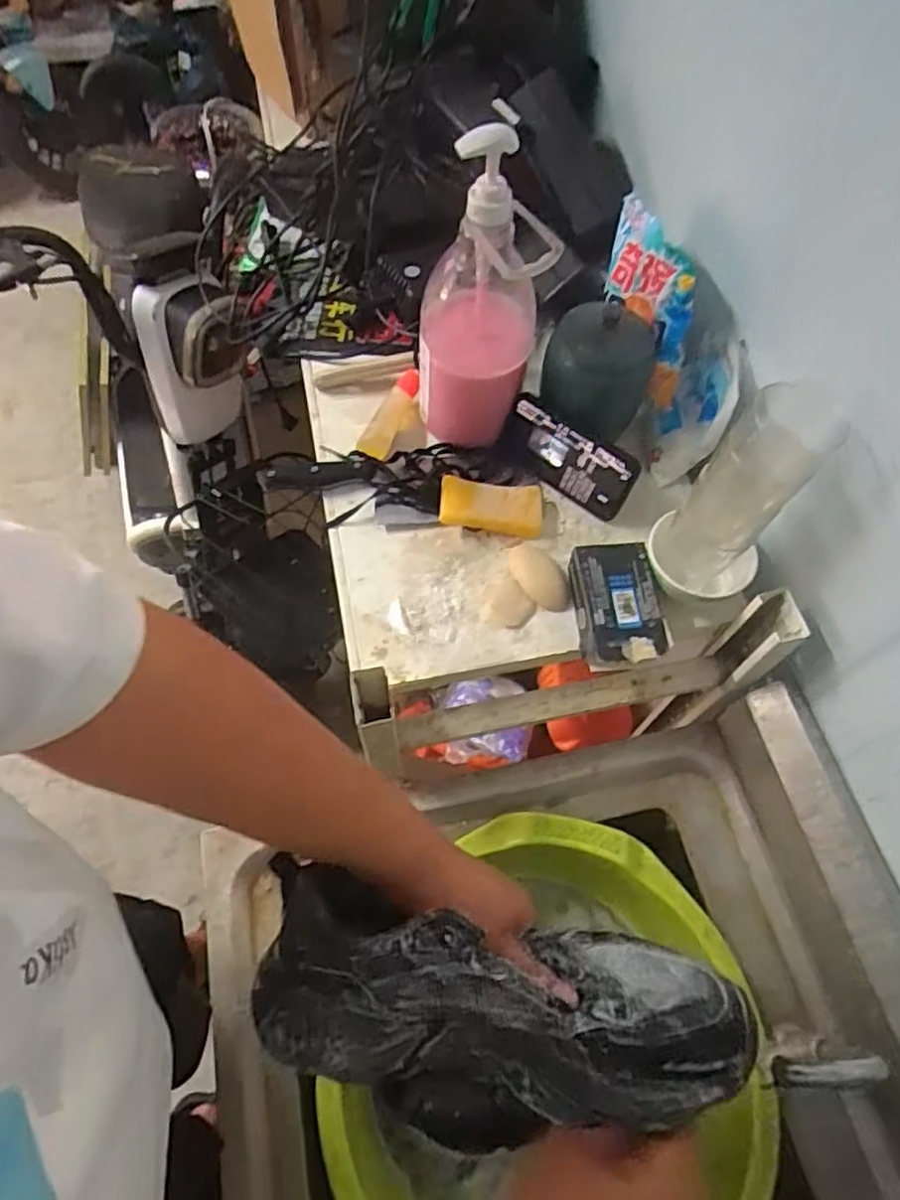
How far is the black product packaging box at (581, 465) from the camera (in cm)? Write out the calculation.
Edge pixels: (507, 423), (629, 495)
Real size ≈ 14.8 cm
Size in pixels = √((629 - 507)² + (495 - 423)²) = 142 px
Focal length ≈ 680 px
Distance = focal length × real size / size in pixels = 680 × 14.8 / 142 = 70.9 cm
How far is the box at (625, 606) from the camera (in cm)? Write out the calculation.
Edge pixels: (607, 544), (628, 664)
Real size ≈ 11.6 cm
Size in pixels = √((628 - 607)² + (664 - 544)²) = 122 px
Distance = focal length × real size / size in pixels = 680 × 11.6 / 122 = 64.7 cm
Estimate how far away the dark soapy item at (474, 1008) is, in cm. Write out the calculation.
Edge pixels: (257, 967), (748, 1082)
Real size ≈ 29.7 cm
Size in pixels = √((748 - 257)² + (1082 - 967)²) = 504 px
Distance = focal length × real size / size in pixels = 680 × 29.7 / 504 = 40.1 cm
